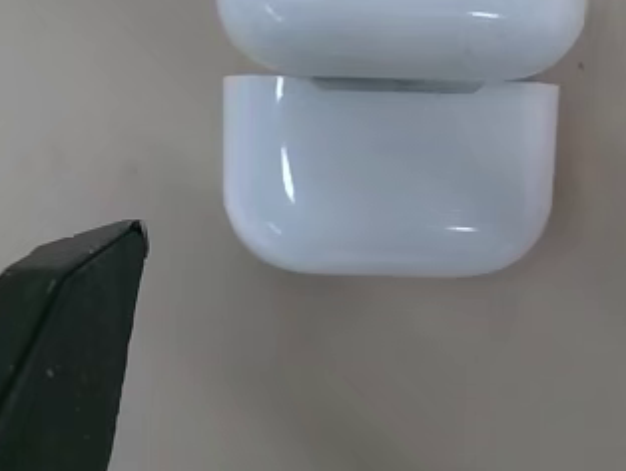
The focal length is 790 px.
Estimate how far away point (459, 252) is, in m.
0.118
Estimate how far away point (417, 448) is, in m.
0.132
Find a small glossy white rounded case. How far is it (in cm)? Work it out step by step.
Position in the image: (397, 156)
Opposite edges: (226, 97), (557, 97)
Apparent size = 557 - 226 = 331 px
Actual size ~ 4.8 cm
Depth = focal length * actual size / apparent size = 790 * 4.8 / 331 = 11.5 cm
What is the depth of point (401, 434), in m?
0.132
